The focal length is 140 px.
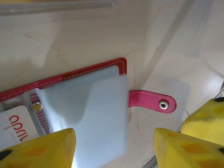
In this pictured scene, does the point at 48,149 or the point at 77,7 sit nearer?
the point at 48,149

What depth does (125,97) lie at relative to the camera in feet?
0.45

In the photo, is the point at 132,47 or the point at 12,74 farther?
the point at 132,47

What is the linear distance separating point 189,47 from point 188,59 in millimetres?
22

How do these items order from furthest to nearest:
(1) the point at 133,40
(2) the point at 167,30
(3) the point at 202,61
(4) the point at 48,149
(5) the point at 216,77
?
(5) the point at 216,77, (3) the point at 202,61, (2) the point at 167,30, (1) the point at 133,40, (4) the point at 48,149

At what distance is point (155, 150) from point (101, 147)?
74 millimetres

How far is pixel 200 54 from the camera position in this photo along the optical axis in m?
0.25

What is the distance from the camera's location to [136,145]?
213mm

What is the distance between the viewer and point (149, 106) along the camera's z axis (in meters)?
0.15

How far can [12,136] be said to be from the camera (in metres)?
0.08

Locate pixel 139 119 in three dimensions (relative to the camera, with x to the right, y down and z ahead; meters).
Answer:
(0.037, 0.049, 0.189)

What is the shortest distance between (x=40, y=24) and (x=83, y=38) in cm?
2.8

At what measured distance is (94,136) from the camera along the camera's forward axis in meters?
0.13

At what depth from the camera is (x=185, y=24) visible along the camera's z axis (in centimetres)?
17.6

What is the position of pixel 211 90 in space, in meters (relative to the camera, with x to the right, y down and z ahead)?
(0.291, 0.020, 0.401)

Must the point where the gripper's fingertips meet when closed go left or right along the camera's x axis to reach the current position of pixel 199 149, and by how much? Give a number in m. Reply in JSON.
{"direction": "right", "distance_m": 0.042}

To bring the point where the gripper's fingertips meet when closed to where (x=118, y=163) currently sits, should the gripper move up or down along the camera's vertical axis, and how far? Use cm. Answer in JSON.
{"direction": "down", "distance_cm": 8.0}

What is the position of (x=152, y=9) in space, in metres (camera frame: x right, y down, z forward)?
(0.038, -0.070, 0.129)

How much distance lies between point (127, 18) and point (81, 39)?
0.151ft

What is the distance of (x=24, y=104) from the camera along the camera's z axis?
0.272 ft

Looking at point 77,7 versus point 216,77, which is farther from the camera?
point 216,77

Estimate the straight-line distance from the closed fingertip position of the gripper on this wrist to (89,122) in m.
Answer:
0.04

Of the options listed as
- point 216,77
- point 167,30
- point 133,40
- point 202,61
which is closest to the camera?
point 133,40

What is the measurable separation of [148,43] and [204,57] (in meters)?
0.19

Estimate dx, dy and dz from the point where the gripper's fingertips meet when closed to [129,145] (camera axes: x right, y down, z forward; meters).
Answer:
(0.024, 0.055, 0.105)

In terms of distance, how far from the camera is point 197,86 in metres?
0.30
